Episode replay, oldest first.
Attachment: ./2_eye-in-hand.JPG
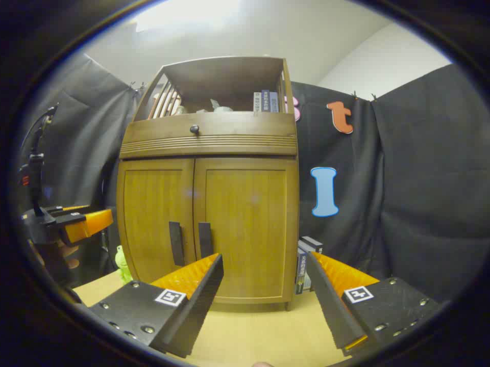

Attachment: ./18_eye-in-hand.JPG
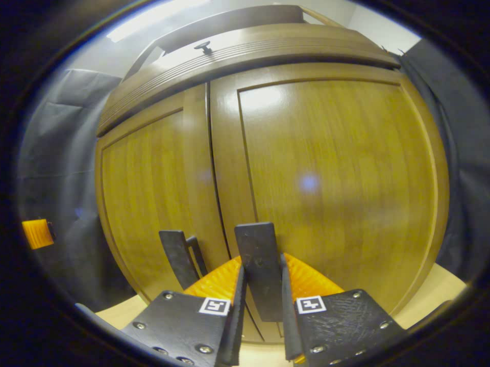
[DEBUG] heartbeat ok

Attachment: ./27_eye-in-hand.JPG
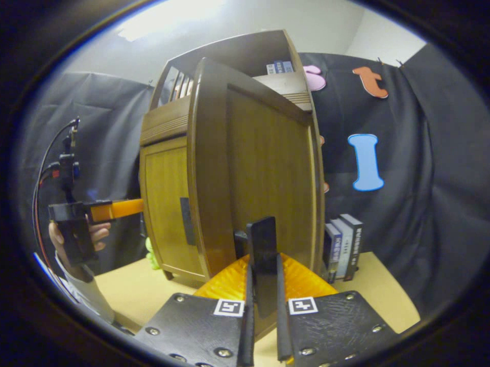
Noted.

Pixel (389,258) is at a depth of 51.3 cm.
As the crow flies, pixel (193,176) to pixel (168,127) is 35.5 cm.
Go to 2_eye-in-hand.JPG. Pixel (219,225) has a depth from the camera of 41.8 cm.
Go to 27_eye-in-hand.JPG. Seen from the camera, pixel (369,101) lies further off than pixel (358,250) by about 19.8 cm.
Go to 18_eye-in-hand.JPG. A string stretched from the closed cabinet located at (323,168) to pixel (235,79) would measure 14.6 cm.
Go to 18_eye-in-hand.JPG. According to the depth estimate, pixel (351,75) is 11.8 cm from the camera.
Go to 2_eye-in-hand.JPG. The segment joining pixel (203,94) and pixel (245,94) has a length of 26.4 cm.
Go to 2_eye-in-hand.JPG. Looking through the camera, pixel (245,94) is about 84.8 cm away.
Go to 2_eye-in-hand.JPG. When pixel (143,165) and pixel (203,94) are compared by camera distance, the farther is pixel (203,94).
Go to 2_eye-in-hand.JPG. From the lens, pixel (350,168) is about 89.5 cm away.
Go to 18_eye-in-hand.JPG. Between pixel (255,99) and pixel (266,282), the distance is 18.4 cm.
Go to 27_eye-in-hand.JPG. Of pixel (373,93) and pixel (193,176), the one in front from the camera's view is pixel (193,176).
